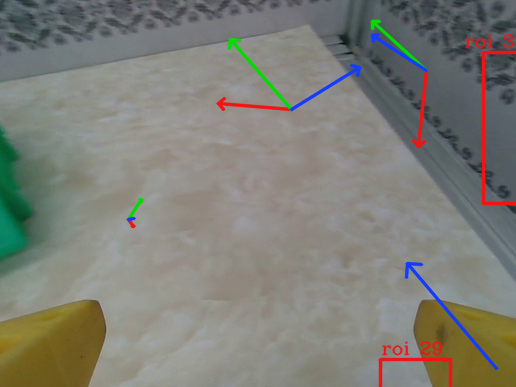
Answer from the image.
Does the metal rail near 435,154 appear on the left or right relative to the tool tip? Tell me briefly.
right

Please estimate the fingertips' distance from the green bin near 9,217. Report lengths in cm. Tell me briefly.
24.4 cm from the fingertips.

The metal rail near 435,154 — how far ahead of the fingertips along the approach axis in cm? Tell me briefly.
26.2 cm.

